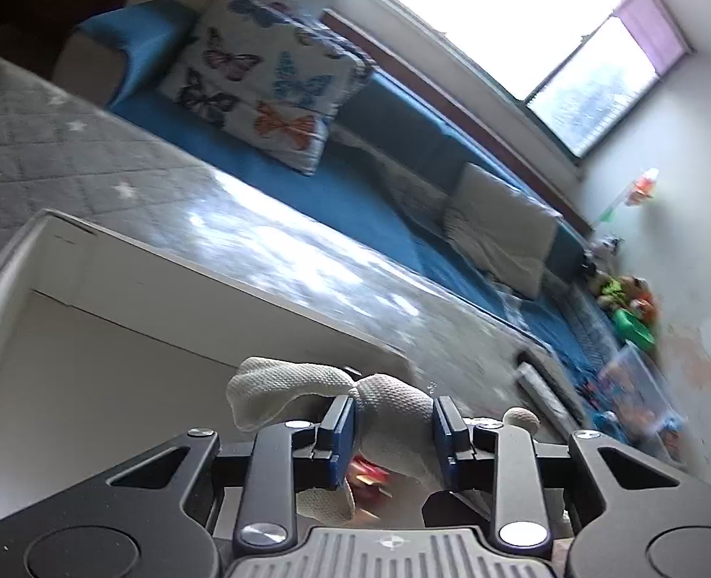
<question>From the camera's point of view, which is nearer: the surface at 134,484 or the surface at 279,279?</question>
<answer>the surface at 134,484</answer>
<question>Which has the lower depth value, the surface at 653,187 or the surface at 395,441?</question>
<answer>the surface at 395,441</answer>
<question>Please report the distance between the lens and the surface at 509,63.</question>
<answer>243.6 centimetres</answer>
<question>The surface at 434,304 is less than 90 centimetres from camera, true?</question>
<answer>yes</answer>
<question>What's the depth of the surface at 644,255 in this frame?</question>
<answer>215.5 centimetres</answer>
